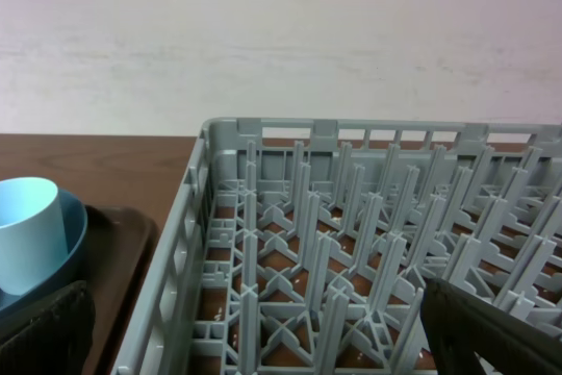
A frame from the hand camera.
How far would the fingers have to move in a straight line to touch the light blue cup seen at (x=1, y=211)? Close to 29.6 cm.
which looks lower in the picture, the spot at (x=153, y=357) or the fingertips The spot at (x=153, y=357) is lower in the picture.
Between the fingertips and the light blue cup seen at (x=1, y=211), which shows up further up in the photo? In the photo, the light blue cup seen at (x=1, y=211) appears further up.
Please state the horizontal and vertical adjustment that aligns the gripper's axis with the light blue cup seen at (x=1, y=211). You'd move 22.0 cm to the left and 7.2 cm down.
